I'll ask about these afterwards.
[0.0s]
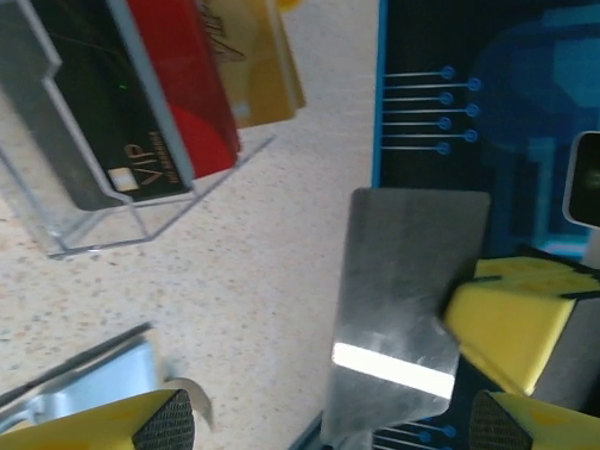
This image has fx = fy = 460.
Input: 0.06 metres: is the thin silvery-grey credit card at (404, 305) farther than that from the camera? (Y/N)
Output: Y
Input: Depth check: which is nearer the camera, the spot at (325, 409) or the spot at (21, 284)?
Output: Pretty sure it's the spot at (325, 409).
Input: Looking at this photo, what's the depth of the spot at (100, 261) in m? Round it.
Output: Its depth is about 0.24 metres.
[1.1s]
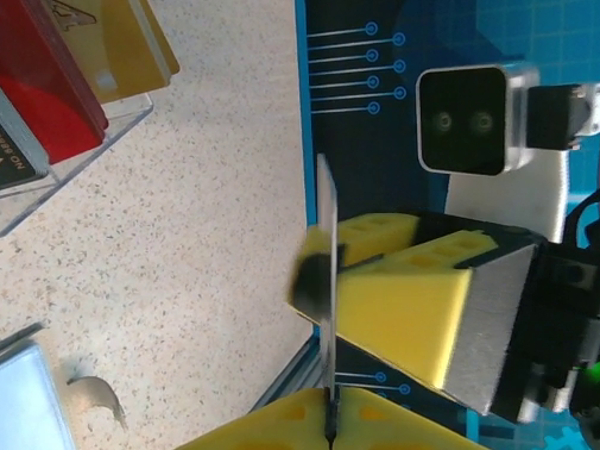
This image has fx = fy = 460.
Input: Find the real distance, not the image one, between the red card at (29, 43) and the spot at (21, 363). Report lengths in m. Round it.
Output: Roughly 0.15 metres.
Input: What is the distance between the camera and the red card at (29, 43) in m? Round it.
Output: Close to 0.19 metres.
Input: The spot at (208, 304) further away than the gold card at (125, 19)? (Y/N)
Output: Y
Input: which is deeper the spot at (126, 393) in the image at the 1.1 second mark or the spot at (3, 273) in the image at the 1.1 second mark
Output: Looks like the spot at (126, 393) in the image at the 1.1 second mark.
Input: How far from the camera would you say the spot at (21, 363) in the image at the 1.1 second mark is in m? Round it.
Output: 0.24 metres or so.
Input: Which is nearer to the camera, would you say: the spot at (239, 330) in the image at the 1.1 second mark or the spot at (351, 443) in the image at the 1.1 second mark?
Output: That's the spot at (351, 443) in the image at the 1.1 second mark.
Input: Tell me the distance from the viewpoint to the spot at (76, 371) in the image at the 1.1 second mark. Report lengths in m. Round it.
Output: The spot at (76, 371) in the image at the 1.1 second mark sits about 0.28 metres away.
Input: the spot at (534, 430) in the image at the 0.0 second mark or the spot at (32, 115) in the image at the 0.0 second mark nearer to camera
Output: Closer: the spot at (534, 430) in the image at the 0.0 second mark
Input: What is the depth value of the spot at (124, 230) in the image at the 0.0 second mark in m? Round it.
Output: About 0.26 metres.
